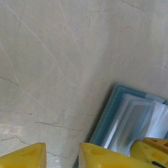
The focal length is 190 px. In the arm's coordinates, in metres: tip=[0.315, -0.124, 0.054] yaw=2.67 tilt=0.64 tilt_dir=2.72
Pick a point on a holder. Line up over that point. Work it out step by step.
Holder: at (136, 117)
Spot straight below the gripper: (27, 118)
Gap right in the picture ≈ 0.103 m
Gap up in the picture ≈ -0.035 m
Picture right, in the arm's axes = (cos(yaw), sin(yaw)) = (cos(2.67), sin(2.67)) = (-0.891, 0.454)
Picture up, in the arm's axes = (-sin(yaw), cos(yaw)) = (-0.454, -0.891)
Move = gap right × picture right + gap up × picture up = 0.103 × (-0.891, 0.454) + (-0.035) × (-0.454, -0.891) = (-0.076, 0.078) m
Target = tip + move = (0.315, -0.124) + (-0.076, 0.078) = (0.239, -0.046) m
Distance to move = √((-0.076)² + 0.078²) = 0.109 m
Lined up already (within 0.02 m)? 0.109 ≥ 0.02, so no
